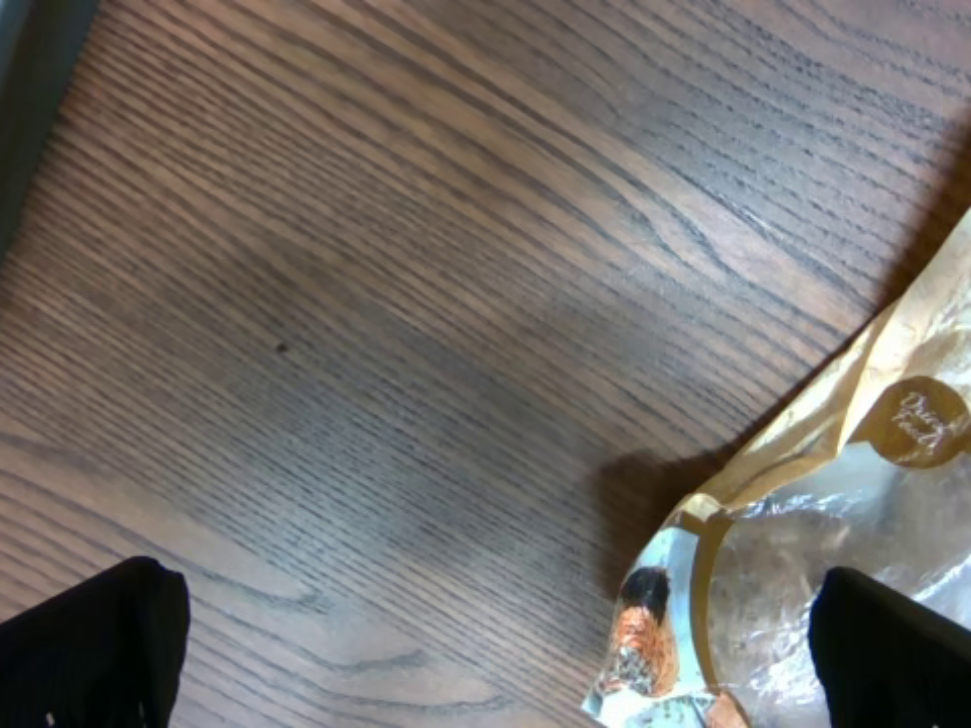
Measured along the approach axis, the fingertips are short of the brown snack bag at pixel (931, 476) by 6.1 centimeters.
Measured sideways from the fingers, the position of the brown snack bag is 10.8 centimeters right.
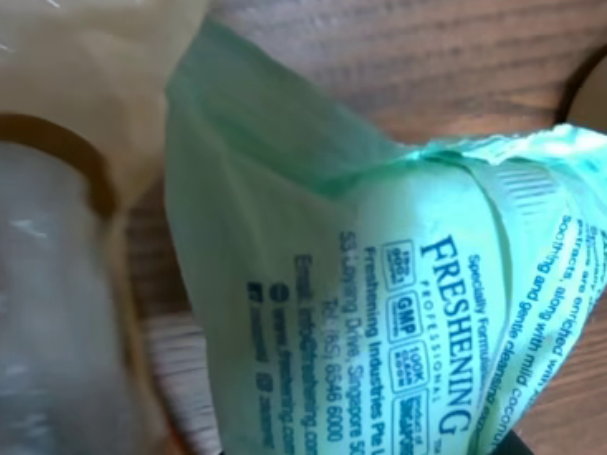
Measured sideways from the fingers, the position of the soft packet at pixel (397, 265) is 0.3 centimeters right.
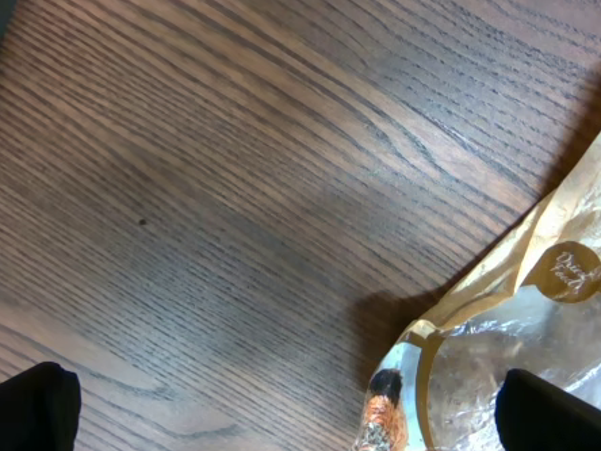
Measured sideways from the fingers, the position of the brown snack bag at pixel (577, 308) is 10.8 centimeters right.
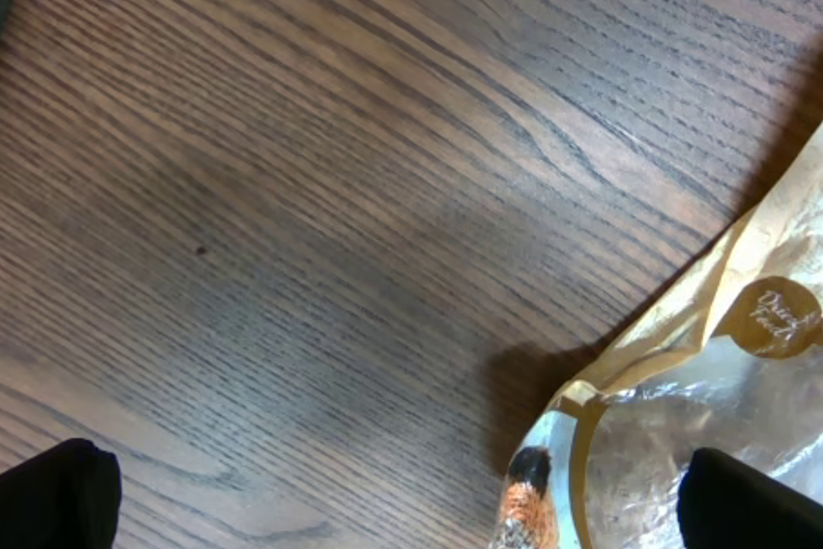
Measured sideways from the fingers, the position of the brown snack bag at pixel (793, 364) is 10.9 centimeters right.
